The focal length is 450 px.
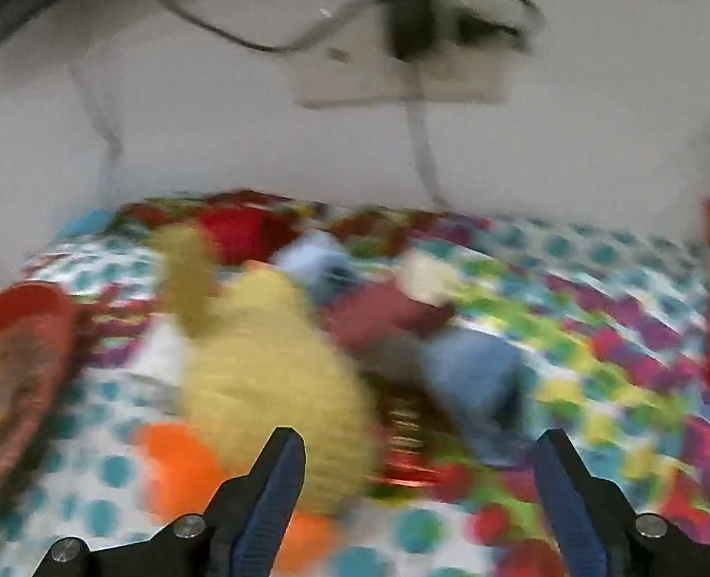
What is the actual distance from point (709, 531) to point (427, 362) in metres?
0.17

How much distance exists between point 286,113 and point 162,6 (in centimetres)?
17.6

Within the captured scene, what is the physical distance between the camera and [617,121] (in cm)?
29.4

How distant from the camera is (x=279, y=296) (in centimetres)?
25.2

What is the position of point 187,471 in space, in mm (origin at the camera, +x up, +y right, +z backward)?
(-62, -60, -139)

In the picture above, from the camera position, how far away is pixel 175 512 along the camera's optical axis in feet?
0.43

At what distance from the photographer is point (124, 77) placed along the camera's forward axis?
1.319ft

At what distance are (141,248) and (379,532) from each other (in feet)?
1.26

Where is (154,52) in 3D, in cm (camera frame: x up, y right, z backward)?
(23.6, -20.8, -37.6)

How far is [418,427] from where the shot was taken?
218 mm

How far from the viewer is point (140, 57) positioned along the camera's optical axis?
383 millimetres

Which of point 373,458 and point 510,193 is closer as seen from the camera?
point 373,458

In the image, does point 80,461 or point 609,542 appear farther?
point 80,461

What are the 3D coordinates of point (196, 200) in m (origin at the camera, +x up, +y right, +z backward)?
(0.094, -0.172, -0.458)

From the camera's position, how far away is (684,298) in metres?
0.27

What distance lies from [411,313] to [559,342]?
0.12 m

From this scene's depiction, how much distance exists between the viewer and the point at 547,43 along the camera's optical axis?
27.8 centimetres

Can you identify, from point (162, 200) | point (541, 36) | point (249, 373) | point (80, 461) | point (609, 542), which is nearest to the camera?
point (609, 542)

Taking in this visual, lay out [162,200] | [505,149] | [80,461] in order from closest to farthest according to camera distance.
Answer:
[80,461]
[505,149]
[162,200]

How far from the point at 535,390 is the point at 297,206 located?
0.29 m

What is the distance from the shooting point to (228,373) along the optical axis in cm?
16.1

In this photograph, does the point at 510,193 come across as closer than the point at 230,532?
No

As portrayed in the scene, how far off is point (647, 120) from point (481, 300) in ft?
0.66
